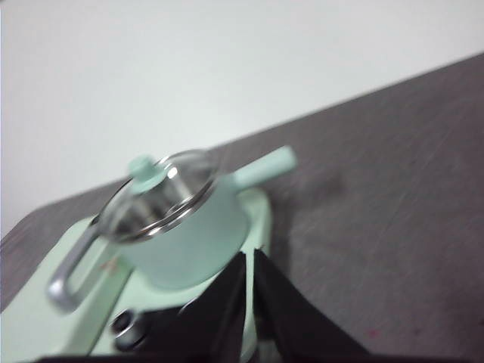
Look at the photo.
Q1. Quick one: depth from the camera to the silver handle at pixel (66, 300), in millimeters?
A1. Approximately 377 millimeters

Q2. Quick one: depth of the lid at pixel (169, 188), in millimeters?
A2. Approximately 406 millimeters

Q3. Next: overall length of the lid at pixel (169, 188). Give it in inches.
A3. Approximately 6 inches

